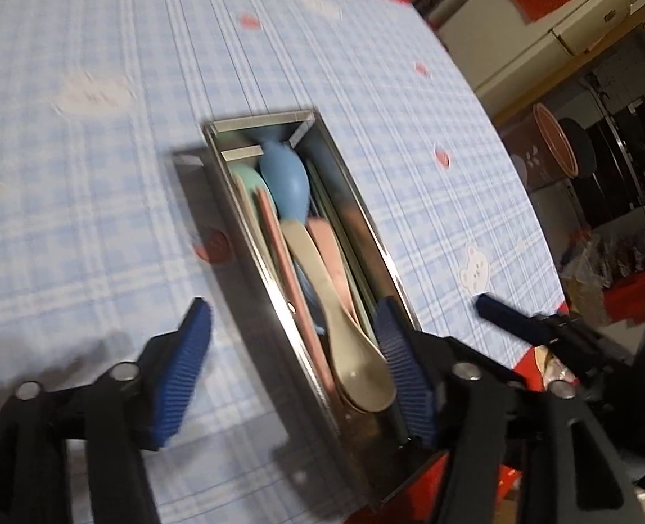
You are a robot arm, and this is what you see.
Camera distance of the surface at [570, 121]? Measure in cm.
99.1 centimetres

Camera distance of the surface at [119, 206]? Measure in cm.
19.7 centimetres

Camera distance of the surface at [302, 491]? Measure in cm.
20.8 centimetres

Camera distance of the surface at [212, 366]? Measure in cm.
20.4 centimetres

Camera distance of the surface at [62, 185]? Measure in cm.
17.7 centimetres

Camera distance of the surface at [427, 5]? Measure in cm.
99.6 centimetres

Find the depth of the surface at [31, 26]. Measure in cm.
17.1 centimetres

